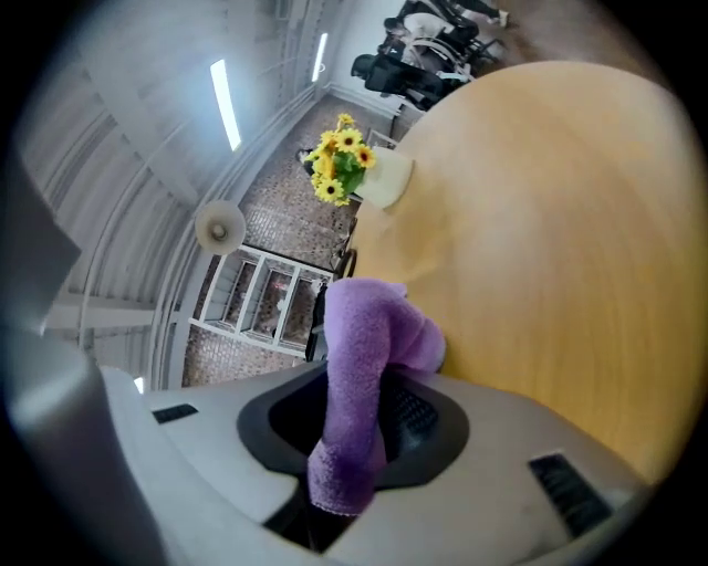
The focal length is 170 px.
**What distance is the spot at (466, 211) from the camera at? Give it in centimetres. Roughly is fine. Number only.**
13

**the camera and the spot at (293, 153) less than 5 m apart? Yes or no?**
Yes

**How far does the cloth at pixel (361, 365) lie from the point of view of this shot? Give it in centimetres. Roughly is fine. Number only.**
8

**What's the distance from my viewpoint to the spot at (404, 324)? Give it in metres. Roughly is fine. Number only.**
0.10

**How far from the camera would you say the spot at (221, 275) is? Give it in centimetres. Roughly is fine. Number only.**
164

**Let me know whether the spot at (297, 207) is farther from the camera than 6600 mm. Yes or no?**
No

